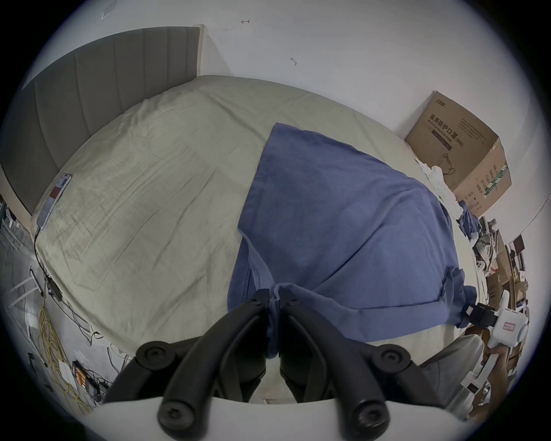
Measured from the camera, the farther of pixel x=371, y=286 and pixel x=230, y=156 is pixel x=230, y=156.
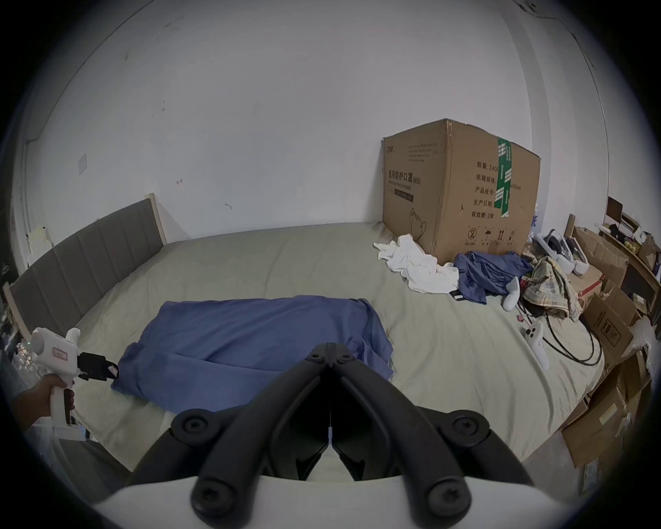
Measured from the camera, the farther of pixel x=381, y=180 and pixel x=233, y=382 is pixel x=381, y=180.
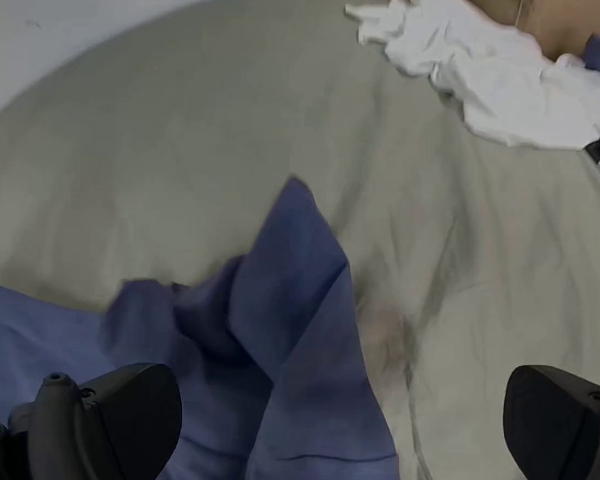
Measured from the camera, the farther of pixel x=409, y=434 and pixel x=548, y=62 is pixel x=548, y=62.
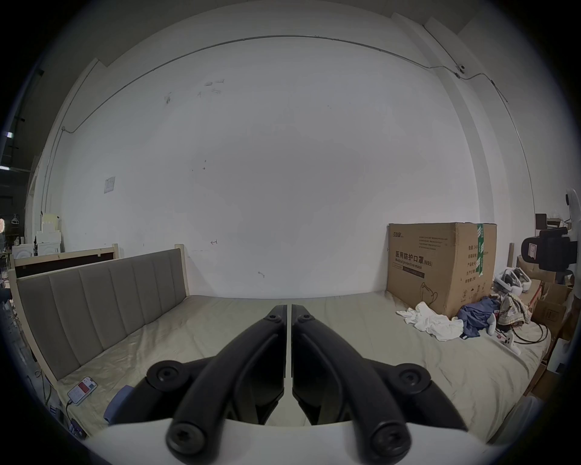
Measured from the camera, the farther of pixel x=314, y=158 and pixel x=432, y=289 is pixel x=314, y=158.
